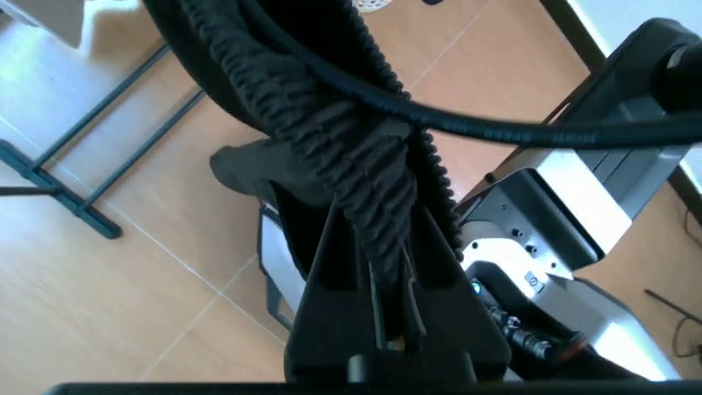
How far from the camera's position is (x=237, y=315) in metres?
1.204

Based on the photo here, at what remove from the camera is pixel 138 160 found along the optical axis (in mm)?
1115

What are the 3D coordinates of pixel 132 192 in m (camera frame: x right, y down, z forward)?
(-0.672, -0.015, 1.113)

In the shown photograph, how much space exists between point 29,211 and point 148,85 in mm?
506

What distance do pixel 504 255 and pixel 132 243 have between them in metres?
1.123

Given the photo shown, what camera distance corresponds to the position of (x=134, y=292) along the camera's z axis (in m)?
1.123

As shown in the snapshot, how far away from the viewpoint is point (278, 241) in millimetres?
963

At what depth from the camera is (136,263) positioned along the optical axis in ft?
3.683

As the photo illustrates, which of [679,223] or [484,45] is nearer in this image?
[484,45]

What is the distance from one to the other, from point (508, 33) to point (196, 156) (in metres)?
1.281

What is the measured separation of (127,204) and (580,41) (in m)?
1.814

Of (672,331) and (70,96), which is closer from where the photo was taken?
(70,96)

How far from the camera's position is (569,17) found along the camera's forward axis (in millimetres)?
1431

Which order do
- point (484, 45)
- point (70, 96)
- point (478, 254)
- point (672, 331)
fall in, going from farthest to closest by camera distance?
point (672, 331) → point (484, 45) → point (70, 96) → point (478, 254)

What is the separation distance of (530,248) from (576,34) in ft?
4.882

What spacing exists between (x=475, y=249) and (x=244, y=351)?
1079 mm

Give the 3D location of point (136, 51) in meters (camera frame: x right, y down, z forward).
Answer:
(-0.649, -0.450, 1.097)

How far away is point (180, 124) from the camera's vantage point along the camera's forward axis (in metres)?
1.142

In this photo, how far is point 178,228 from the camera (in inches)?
45.33

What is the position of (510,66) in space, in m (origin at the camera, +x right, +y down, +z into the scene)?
(0.659, -0.530, 1.445)

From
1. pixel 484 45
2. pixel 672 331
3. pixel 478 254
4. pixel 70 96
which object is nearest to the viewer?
pixel 478 254

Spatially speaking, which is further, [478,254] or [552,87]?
[552,87]

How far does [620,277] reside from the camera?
1689 millimetres
